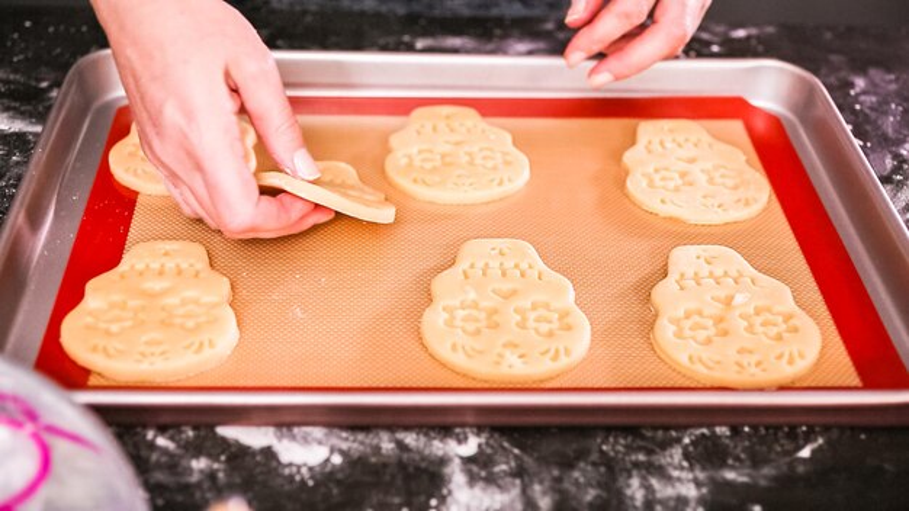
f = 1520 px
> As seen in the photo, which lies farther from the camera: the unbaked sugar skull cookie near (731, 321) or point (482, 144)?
point (482, 144)
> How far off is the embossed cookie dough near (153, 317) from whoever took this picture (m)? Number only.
0.757
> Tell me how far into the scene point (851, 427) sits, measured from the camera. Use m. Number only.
0.718
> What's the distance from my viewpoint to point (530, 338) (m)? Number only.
0.752
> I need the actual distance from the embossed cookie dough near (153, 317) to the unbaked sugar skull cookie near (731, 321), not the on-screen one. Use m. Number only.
0.291
